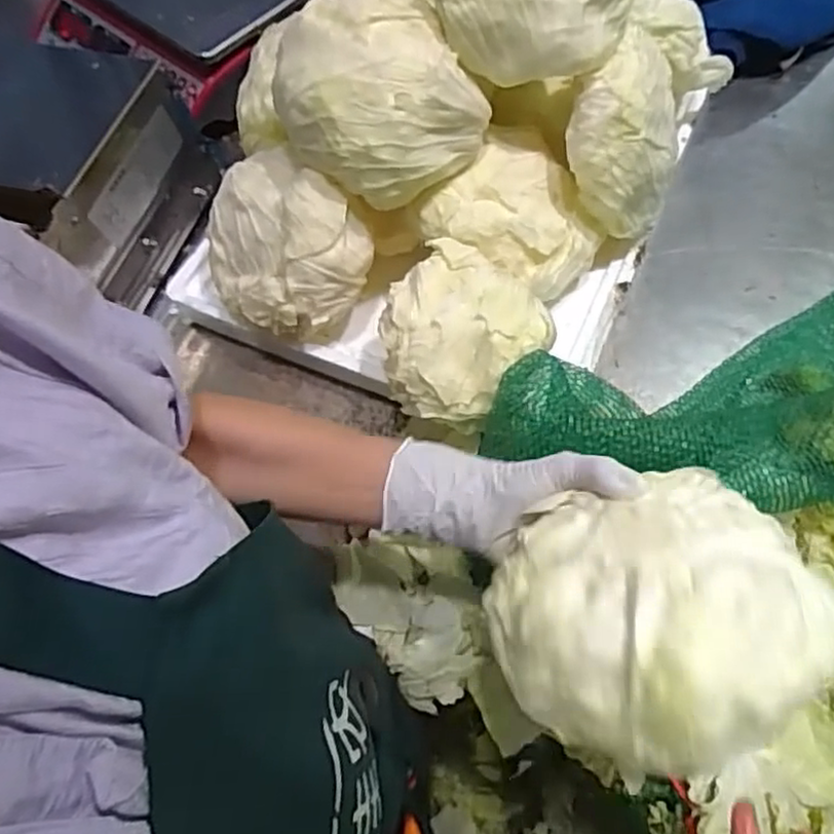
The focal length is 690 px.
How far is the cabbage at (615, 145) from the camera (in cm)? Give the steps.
Edges: (652, 37), (599, 228)
True span ≈ 17.8 cm
Span in the image = √((652 − 599)² + (228 − 37)²) = 198 px
Distance = focal length × true span / span in the image = 690 × 17.8 / 198 = 62.0 cm
